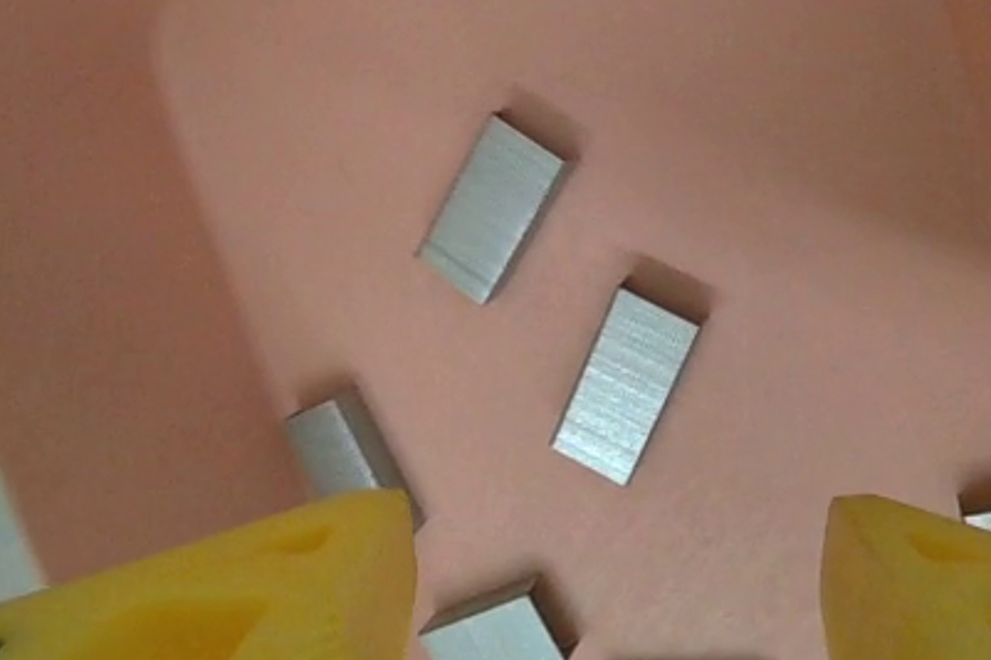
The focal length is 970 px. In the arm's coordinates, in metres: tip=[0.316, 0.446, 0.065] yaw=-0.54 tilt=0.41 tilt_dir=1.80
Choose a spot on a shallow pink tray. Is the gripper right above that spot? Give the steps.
Shallow pink tray: at (43, 166)
Going straight down, the gripper lands at: (710, 377)
Error right in the image: about -0.091 m
Error up in the image: about 0.029 m
Image right, in the arm's axes = (cos(yaw), sin(yaw)) = (cos(-0.54), sin(-0.54)) = (0.858, -0.514)
Image up, in the arm's axes = (-sin(yaw), cos(yaw)) = (0.514, 0.858)
Move = error right * image right + error up * image up = -0.091 * (0.858, -0.514) + 0.029 * (0.514, 0.858) = (-0.063, 0.072) m
New position = tip + move = (0.316, 0.446) + (-0.063, 0.072) = (0.253, 0.518) m
Length of the move = sqrt((-0.063)^2 + 0.072^2) = 0.096 m
Lined up (within 0.02 m)? 0.096 >= 0.02, so no
